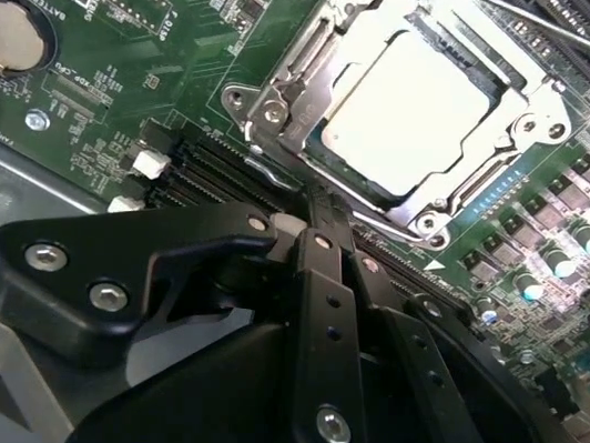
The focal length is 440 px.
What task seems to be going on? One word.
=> Assembly
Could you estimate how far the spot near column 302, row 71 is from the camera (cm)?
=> 13.7 centimetres
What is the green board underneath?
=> The green board is under the black gripper fingers.
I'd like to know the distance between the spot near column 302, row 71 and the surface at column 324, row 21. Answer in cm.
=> 1.5 centimetres
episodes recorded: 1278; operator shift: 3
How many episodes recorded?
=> 1278 episodes
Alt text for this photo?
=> A black robotic gripper reaches over a green computer motherboard with a shiny processor in its socket.
